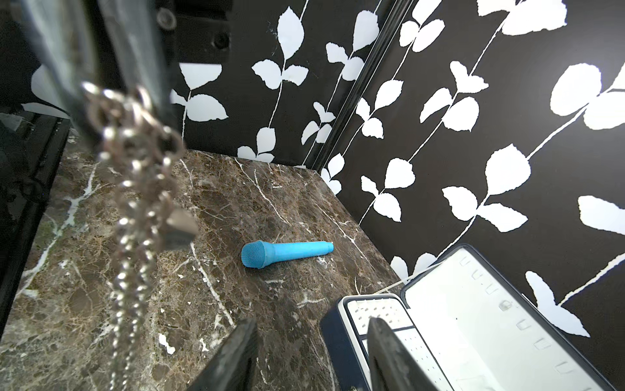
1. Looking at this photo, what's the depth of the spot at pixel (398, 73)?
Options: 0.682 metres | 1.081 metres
0.682 metres
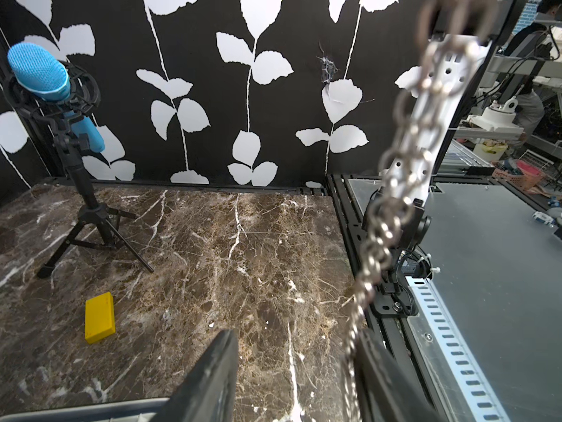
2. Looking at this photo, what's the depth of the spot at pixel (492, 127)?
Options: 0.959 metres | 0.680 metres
0.959 metres
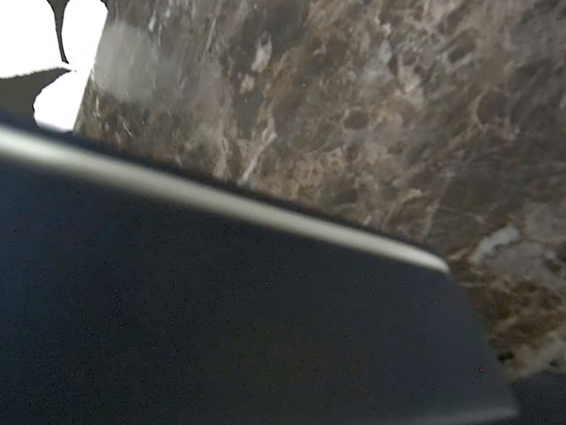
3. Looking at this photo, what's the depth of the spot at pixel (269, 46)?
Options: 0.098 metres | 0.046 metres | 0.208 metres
0.208 metres
